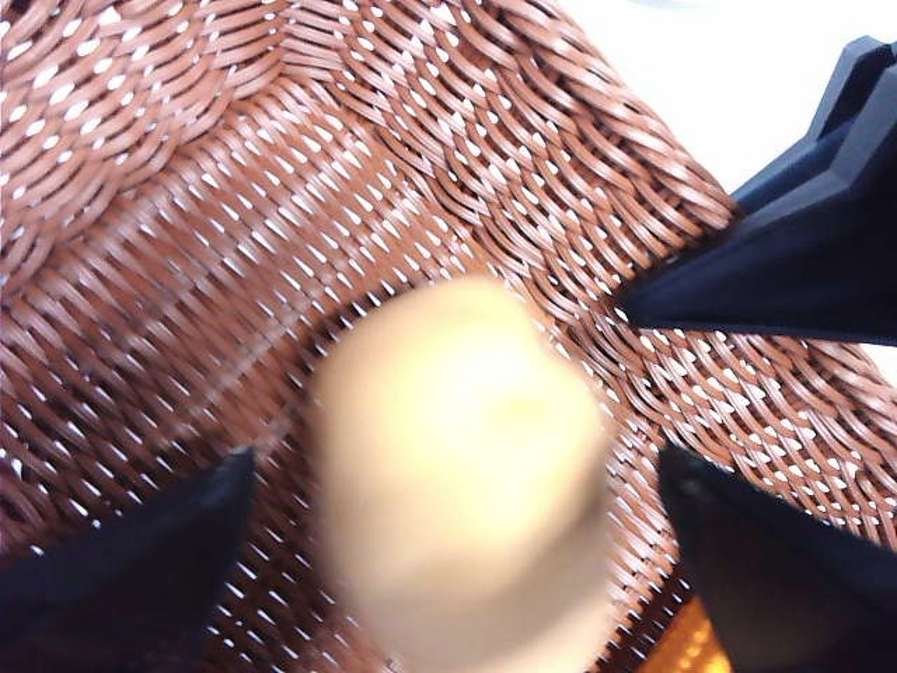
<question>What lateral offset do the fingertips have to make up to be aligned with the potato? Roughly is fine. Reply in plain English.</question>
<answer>I need to move sideways to line up with the potato, and the move is 1 mm to the right.</answer>
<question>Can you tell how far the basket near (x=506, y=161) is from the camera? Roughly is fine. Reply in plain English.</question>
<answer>The distance from the camera to the basket is 199 mm.</answer>
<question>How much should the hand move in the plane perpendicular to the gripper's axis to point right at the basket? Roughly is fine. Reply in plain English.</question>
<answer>To point right at the basket, I need to shift 15 mm to the right and 53 mm up.</answer>
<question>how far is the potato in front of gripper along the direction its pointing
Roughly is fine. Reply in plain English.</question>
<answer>The axial distance from the jaws to the potato is 21 mm.</answer>
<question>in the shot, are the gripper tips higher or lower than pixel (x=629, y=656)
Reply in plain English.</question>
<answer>In the shot, the gripper tips appear higher than pixel (x=629, y=656).</answer>
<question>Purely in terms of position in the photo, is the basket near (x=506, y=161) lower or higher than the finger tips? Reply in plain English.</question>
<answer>The basket near (x=506, y=161) is higher in the photo.</answer>
